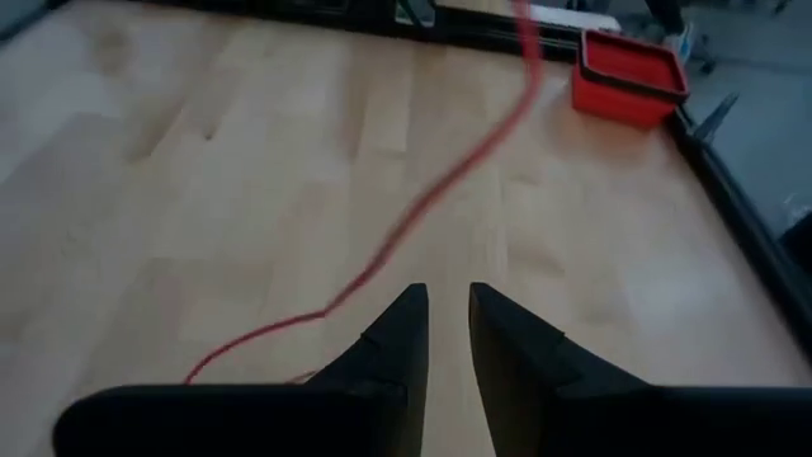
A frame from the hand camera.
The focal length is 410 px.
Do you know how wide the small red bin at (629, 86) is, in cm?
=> about 11.5 cm
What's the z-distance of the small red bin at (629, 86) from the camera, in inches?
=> about 16.7 in
